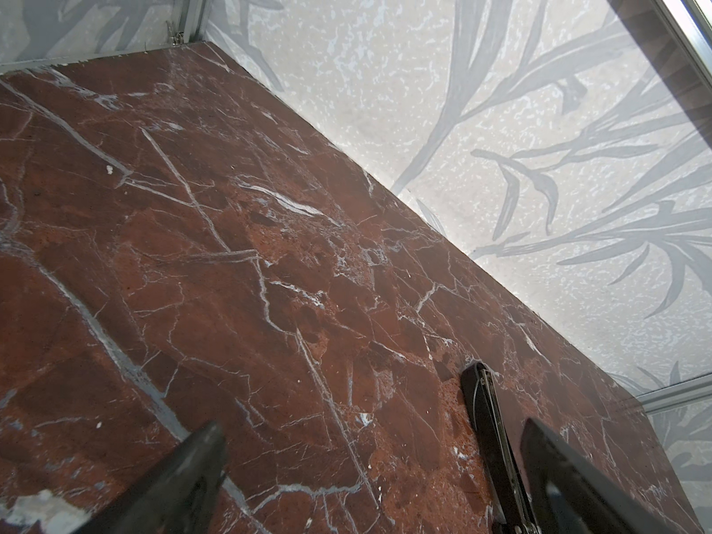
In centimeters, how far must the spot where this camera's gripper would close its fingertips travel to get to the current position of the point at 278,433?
14.3

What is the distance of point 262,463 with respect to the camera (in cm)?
19.8

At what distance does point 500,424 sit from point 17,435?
35.7 centimetres

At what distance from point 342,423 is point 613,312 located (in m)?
0.667

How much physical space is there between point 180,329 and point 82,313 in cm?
5.1

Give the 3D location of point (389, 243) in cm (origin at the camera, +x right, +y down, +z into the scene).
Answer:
(4.9, -3.1, 42.6)

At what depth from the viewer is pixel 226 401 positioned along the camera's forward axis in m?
0.206

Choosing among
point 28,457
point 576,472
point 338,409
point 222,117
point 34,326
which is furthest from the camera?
point 222,117

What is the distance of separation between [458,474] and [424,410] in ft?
0.195

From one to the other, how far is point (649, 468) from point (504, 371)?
39.3cm

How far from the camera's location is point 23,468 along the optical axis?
0.481 ft

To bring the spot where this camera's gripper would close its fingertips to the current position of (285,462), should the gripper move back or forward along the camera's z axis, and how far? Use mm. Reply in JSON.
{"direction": "forward", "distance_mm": 111}

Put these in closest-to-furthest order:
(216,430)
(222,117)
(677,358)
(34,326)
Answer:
(216,430), (34,326), (222,117), (677,358)

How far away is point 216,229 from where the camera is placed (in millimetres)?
275

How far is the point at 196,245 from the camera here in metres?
0.256

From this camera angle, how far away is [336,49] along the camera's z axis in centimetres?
44.9

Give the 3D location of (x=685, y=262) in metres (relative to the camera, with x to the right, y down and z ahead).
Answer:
(0.604, -0.007, 0.514)

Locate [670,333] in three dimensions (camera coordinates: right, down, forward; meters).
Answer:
(0.676, 0.132, 0.605)

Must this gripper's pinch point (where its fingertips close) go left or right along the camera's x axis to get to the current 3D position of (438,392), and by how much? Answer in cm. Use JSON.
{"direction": "right", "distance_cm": 8.6}

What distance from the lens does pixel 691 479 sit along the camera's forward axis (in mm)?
600

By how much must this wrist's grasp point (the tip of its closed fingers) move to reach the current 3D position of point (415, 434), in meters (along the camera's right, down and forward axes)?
(0.051, 0.094, 0.181)

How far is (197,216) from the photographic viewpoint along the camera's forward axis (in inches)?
10.72

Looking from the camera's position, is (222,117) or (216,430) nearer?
(216,430)

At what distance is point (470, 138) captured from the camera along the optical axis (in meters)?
0.479

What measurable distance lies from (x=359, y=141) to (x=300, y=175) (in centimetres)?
17.5

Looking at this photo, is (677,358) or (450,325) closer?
(450,325)
